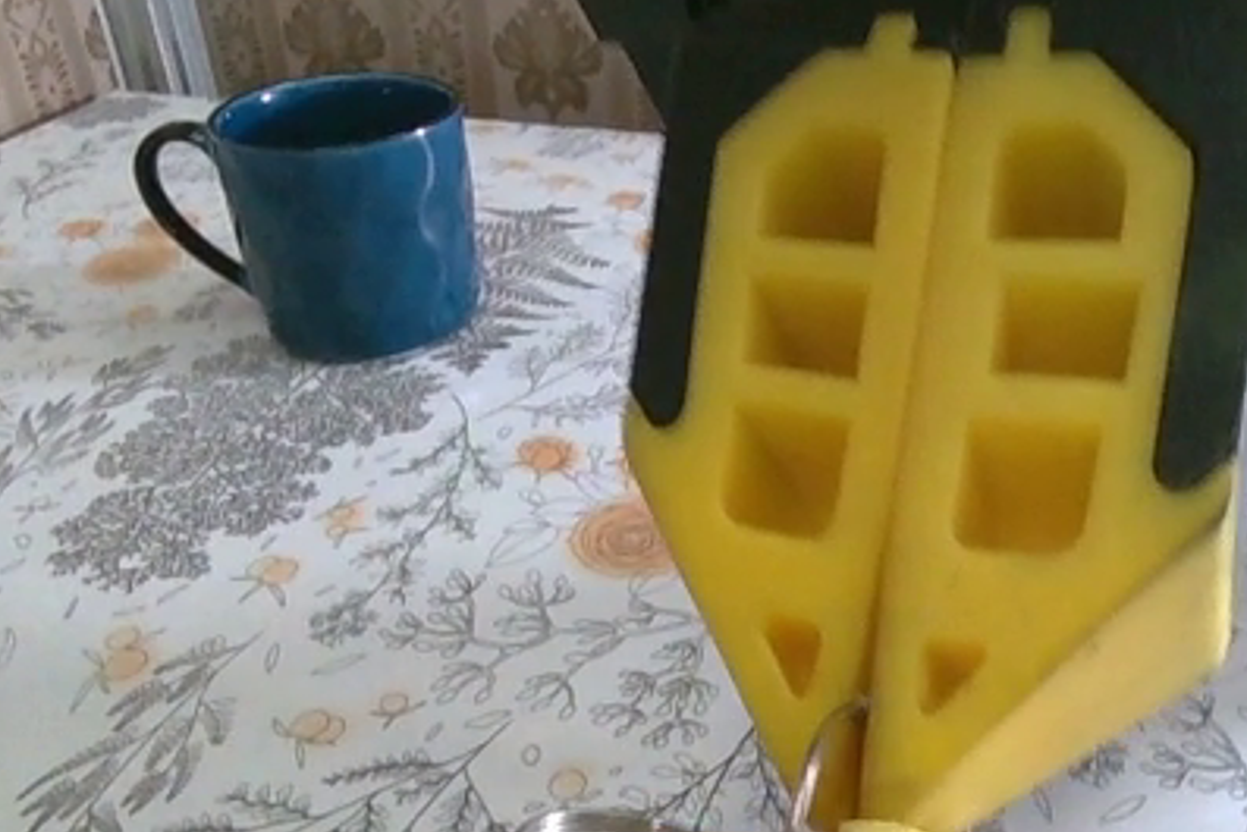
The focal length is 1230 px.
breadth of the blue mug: 116mm
